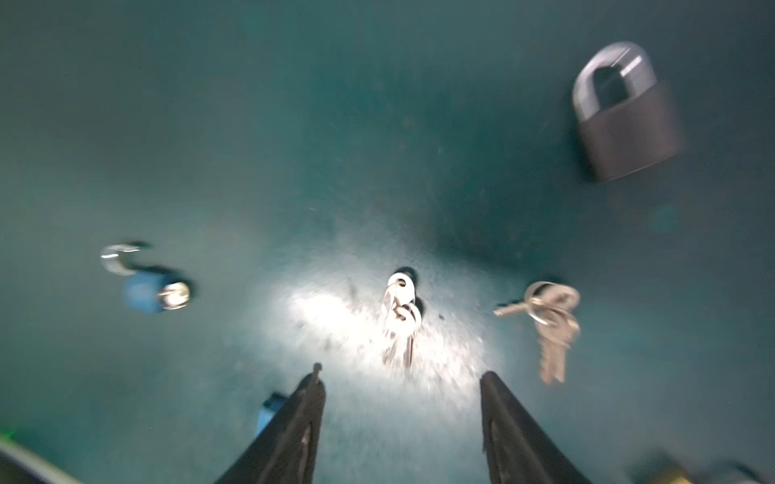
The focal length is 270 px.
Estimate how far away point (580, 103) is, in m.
0.13
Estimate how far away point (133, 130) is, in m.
0.19
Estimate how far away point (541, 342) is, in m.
0.15
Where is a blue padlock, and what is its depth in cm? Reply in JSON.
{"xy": [154, 293], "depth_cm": 18.8}
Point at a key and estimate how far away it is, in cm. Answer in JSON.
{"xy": [558, 333], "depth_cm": 14.3}
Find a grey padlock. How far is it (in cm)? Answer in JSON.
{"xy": [631, 133], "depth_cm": 12.2}
